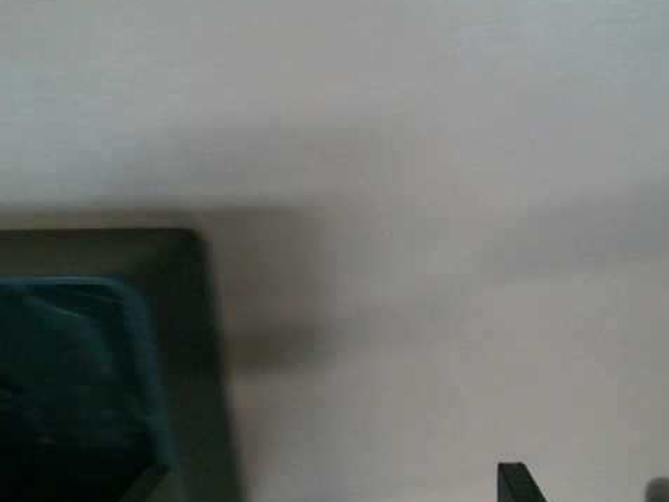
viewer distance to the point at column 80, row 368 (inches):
13.4
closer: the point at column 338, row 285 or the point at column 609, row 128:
point at column 609, row 128
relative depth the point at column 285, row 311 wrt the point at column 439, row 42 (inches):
2.4
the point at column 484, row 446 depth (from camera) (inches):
13.7
